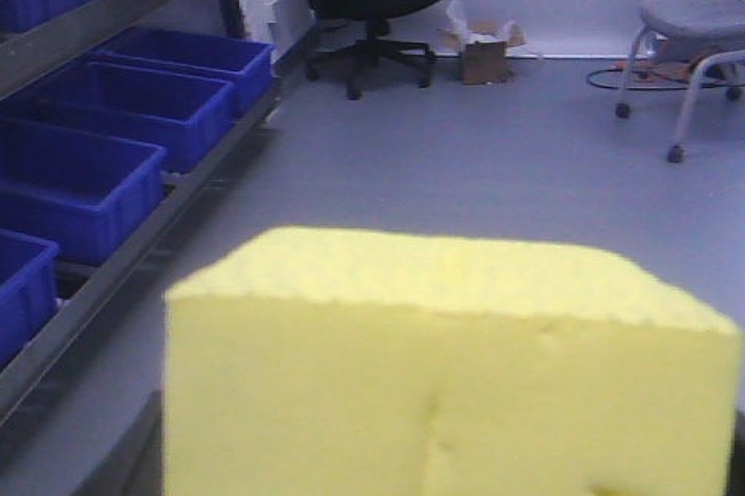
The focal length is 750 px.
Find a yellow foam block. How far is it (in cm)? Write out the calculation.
Pixel: (445, 428)
Edges: (163, 425), (733, 425)
Size in the image = 733 - 163 = 570 px
Actual size: about 5.9 cm
Depth = focal length * actual size / size in the image = 750 * 5.9 / 570 = 7.8 cm
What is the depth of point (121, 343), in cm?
188.3
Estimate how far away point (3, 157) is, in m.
1.96
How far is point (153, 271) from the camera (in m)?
2.17
